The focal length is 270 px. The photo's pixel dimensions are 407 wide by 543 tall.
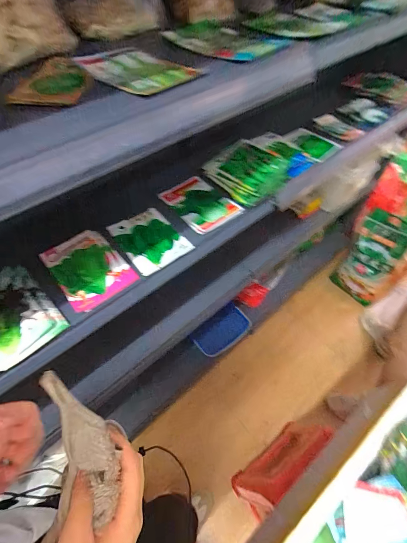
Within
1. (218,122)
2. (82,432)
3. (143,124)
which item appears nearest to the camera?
(82,432)

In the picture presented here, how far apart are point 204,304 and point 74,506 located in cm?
75.6

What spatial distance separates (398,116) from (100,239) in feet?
3.75

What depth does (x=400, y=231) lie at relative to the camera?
1.37 meters

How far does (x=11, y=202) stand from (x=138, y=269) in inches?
12.15

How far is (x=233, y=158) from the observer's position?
74.6cm

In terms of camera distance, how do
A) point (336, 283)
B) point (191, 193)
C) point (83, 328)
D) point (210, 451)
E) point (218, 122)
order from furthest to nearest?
1. point (336, 283)
2. point (210, 451)
3. point (191, 193)
4. point (83, 328)
5. point (218, 122)

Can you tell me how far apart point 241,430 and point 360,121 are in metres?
1.33

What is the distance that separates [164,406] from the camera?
3.901 ft

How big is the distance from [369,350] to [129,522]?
1561 mm

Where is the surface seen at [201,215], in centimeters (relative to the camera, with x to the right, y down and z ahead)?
(-0.6, -13.8, 67.3)

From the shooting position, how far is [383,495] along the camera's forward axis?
0.55 meters

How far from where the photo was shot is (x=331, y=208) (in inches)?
49.12

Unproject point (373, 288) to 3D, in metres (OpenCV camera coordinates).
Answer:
(0.913, 0.092, 1.472)

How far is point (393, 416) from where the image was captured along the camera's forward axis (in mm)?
551

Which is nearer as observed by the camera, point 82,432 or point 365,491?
point 82,432

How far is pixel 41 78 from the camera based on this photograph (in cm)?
45.0

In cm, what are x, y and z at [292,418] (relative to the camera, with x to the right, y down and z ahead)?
(39.3, 64.7, 120.8)

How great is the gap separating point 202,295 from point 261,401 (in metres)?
0.67

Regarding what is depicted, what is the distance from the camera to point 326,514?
18.59 inches

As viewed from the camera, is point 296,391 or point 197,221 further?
point 296,391

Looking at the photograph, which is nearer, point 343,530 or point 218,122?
point 218,122

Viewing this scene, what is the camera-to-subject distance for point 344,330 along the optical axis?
1526 mm
